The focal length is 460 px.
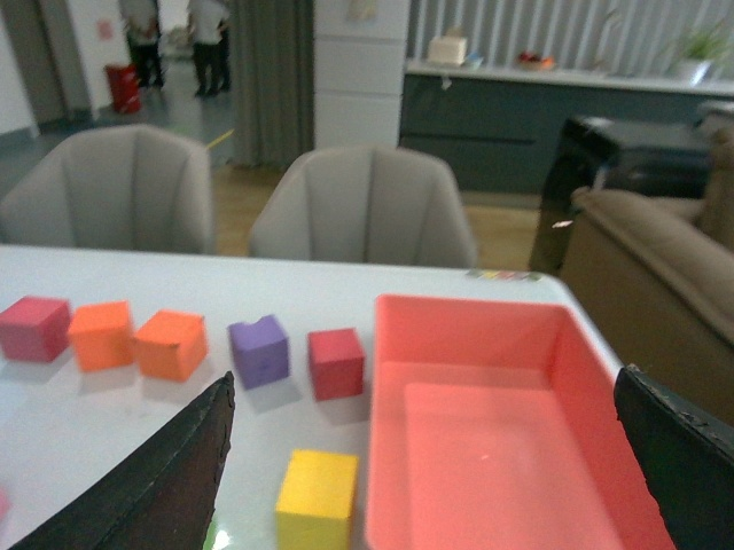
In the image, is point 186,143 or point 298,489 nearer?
point 298,489

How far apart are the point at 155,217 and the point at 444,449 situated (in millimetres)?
845

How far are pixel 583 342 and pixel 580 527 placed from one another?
19.4 cm

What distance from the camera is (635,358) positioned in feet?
4.231

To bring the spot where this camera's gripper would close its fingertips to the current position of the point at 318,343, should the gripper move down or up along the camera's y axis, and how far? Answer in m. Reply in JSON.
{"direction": "down", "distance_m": 0.053}

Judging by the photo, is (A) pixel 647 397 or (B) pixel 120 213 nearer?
(A) pixel 647 397

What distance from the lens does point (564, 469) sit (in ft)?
1.580

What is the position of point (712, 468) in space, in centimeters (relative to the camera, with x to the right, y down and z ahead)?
(5.6, 3.0, 7.3)

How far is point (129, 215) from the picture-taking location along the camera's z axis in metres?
1.054

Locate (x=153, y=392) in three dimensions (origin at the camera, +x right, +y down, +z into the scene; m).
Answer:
(-0.260, 0.136, 0.549)

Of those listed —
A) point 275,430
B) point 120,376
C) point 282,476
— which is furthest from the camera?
point 120,376

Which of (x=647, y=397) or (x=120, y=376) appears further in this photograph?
(x=120, y=376)

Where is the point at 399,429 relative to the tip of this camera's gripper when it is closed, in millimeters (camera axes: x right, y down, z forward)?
(28, 147, 419)

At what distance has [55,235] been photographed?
1040 millimetres

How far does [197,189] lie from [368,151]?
387mm

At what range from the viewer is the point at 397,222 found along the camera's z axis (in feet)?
3.399

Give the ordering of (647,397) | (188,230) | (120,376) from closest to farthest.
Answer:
(647,397), (120,376), (188,230)

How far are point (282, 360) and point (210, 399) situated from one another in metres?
0.489

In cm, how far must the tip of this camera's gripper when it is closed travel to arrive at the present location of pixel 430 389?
49.4

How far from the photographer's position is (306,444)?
496mm

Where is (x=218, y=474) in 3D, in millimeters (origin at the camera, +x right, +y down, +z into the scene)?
(-30, 39, 92)

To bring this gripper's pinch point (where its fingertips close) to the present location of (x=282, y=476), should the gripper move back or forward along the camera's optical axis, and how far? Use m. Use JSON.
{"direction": "forward", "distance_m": 0.360}

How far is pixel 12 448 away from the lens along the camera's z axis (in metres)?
0.472

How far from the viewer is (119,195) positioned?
1041mm

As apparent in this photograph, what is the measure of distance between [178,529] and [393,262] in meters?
0.989

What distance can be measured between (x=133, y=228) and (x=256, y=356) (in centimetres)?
70.0

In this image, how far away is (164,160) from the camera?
1008mm
